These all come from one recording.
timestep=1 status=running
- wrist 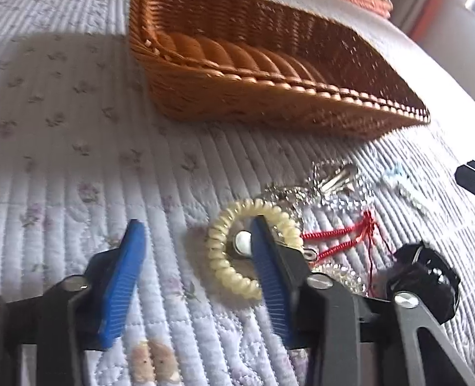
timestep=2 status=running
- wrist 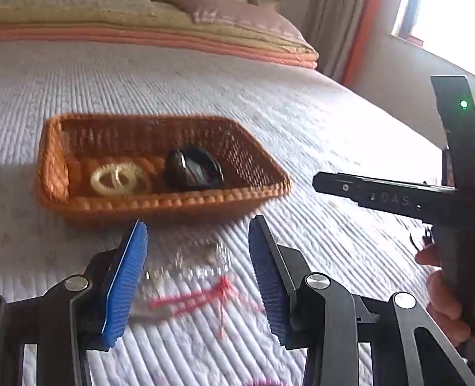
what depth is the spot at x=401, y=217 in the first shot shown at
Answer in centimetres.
24 centimeters
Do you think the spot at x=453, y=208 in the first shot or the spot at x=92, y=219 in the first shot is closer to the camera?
the spot at x=92, y=219 in the first shot
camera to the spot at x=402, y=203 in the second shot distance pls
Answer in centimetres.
18 centimeters
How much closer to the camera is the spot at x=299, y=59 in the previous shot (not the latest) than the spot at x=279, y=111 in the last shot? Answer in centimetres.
46 centimeters
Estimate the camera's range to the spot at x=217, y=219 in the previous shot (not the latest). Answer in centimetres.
16 centimeters
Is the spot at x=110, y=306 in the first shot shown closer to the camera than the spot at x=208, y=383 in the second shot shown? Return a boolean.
true
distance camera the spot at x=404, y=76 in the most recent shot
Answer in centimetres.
165 centimeters
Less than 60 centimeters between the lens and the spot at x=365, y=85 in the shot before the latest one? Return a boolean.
true
